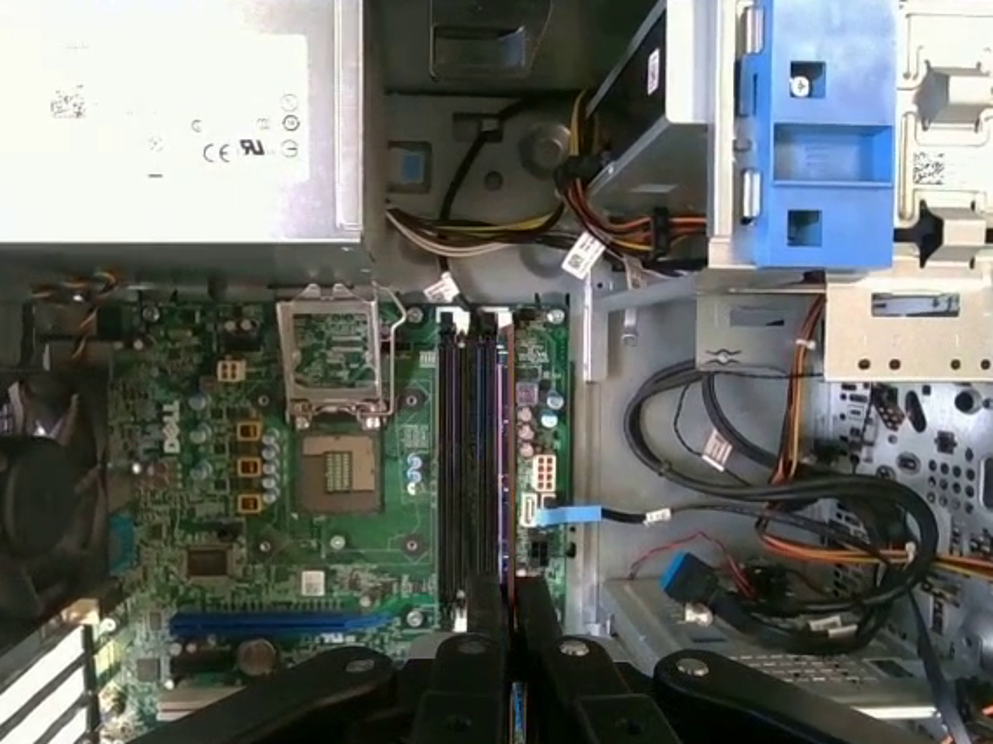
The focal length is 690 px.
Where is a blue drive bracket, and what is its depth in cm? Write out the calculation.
Location: (817, 75)
Endpoints: (737, 126), (894, 129)
Size in pixels = √((894 − 737)² + (129 − 126)²) = 157 px
True size ≈ 4.5 cm
Distance = focal length × true size / size in pixels = 690 × 4.5 / 157 = 19.8 cm
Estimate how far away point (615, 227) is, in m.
0.325
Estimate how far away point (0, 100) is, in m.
0.198
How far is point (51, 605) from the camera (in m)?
0.254
